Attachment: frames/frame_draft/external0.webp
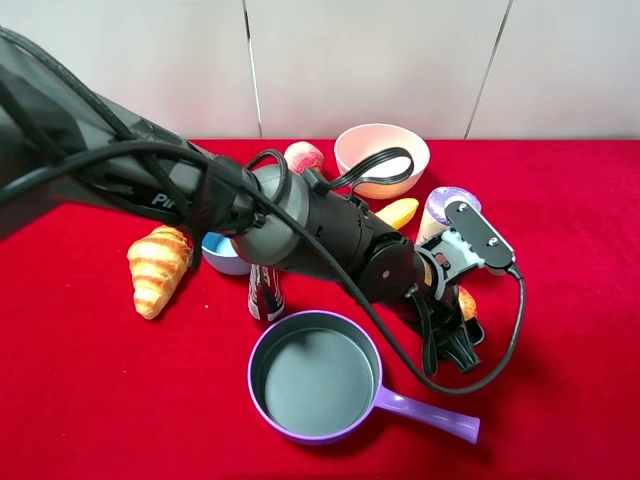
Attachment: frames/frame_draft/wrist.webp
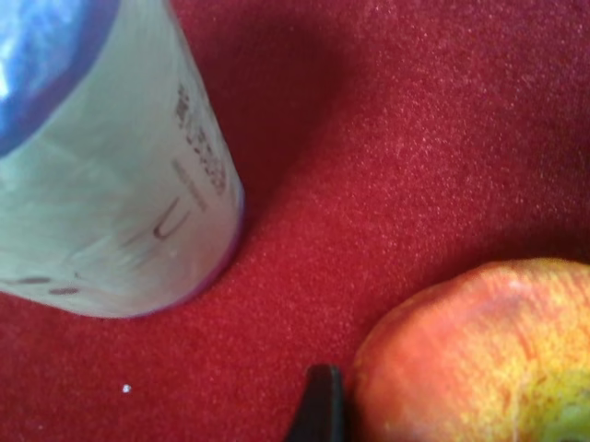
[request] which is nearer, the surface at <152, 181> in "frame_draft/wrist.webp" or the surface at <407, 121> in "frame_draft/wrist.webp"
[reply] surface at <152, 181> in "frame_draft/wrist.webp"
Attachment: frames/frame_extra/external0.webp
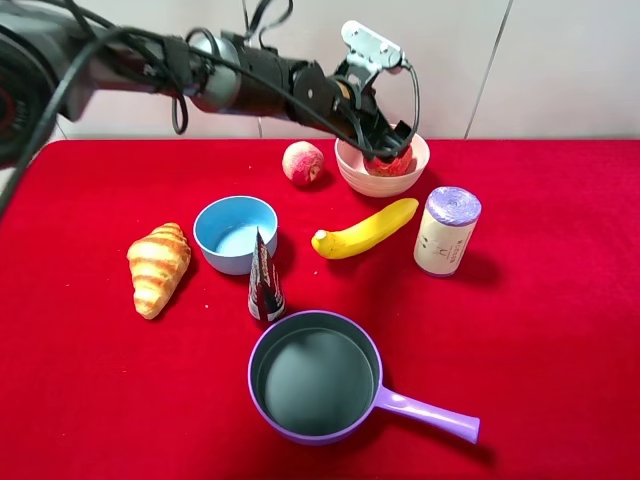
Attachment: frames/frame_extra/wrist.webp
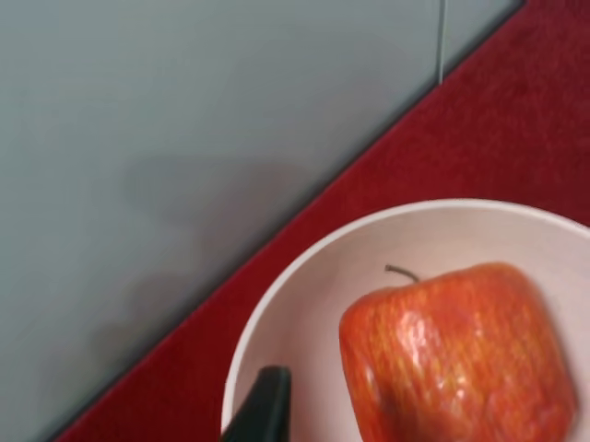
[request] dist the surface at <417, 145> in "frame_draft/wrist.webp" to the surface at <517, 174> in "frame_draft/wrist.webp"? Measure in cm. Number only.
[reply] 3.0
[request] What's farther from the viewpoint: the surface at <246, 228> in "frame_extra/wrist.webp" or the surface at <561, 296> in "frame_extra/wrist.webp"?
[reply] surface at <246, 228> in "frame_extra/wrist.webp"
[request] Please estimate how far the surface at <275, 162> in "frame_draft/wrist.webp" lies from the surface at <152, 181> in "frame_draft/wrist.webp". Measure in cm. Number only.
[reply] 7.6
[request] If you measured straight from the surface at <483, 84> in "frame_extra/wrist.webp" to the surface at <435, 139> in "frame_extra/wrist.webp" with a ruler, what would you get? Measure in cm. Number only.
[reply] 5.0
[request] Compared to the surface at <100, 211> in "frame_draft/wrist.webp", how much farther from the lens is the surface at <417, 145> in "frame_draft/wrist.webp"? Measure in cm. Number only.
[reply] 8.0
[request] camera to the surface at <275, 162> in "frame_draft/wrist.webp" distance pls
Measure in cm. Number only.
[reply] 16.8
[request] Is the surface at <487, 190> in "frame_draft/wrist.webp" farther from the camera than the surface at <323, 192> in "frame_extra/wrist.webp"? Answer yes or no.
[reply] no
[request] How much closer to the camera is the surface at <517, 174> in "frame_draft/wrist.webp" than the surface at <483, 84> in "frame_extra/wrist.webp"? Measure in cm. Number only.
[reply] 17.0
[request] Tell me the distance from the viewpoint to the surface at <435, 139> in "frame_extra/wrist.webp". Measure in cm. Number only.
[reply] 31.7
